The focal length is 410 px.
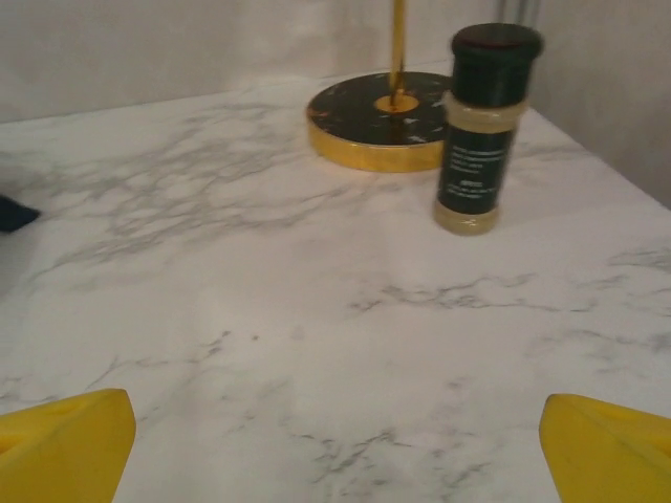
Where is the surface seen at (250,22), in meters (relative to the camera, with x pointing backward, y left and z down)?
(-0.417, 0.087, -0.237)

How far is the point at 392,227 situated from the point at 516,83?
4.13 inches

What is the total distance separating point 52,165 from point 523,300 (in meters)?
0.388

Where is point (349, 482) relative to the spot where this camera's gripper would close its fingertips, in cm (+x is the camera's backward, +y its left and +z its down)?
(-5.7, -0.5, 4.7)

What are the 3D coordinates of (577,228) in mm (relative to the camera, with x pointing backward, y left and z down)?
(-243, -143, -15)

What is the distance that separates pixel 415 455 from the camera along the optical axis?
0.509 ft

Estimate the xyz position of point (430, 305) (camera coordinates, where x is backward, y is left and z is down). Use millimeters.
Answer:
(-209, -48, 26)

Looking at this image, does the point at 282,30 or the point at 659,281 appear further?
the point at 282,30

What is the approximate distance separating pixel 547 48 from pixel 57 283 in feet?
1.538

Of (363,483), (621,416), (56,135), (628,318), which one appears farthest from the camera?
(56,135)

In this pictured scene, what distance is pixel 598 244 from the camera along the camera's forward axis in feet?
0.759

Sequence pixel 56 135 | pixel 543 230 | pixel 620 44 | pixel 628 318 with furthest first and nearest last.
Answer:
pixel 56 135 > pixel 620 44 > pixel 543 230 > pixel 628 318

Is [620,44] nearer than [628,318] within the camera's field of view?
No

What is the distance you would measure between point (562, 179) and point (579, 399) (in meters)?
0.239

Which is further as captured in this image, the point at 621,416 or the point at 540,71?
the point at 540,71

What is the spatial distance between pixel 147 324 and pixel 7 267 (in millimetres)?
120

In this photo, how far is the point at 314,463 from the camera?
0.156 m

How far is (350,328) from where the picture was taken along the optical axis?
0.202 metres

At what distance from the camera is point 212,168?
0.330 m

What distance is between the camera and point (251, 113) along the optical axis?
406mm

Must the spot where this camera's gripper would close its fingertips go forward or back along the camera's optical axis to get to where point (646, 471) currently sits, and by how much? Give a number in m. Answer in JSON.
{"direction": "back", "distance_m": 0.030}

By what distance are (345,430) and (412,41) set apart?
433 millimetres

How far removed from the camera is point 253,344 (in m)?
0.200

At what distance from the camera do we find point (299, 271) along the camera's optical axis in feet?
0.767

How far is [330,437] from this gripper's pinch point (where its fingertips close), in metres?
0.078

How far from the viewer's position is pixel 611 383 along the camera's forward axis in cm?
17.0

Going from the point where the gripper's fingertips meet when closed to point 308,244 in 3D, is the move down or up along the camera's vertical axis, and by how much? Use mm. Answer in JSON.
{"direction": "up", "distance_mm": 42}
